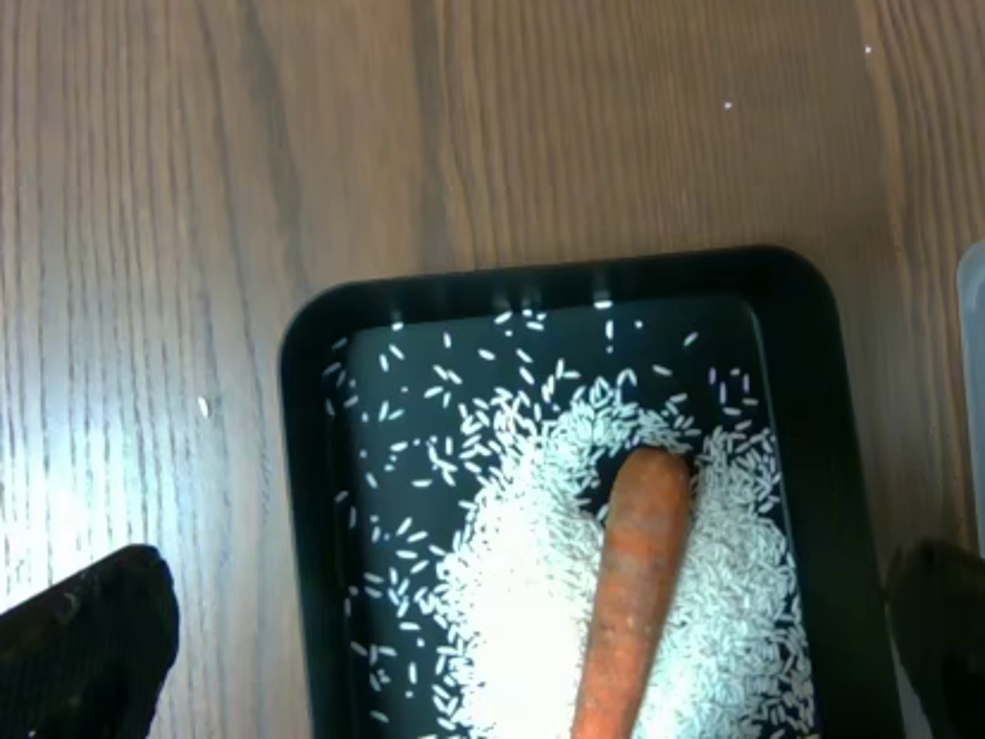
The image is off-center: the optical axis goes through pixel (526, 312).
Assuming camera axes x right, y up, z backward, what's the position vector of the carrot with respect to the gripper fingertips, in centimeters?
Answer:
(4.3, -2.6, -16.9)
